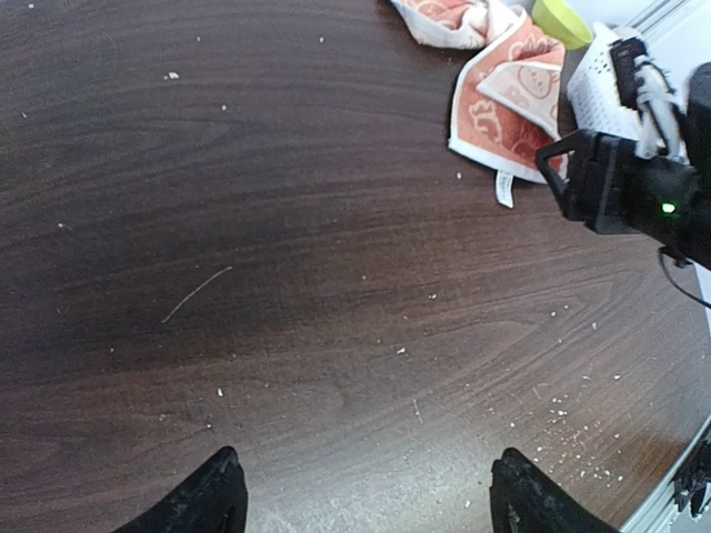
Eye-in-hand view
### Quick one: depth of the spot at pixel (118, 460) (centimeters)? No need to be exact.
17 cm.

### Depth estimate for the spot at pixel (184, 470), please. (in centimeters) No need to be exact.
18 cm.

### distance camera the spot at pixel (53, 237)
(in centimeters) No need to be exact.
18 cm.

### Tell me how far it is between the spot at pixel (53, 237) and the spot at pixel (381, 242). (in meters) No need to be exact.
0.23 m.

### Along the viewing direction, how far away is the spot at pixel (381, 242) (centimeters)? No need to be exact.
27 cm.

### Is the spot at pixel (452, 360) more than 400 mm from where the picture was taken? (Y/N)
N.

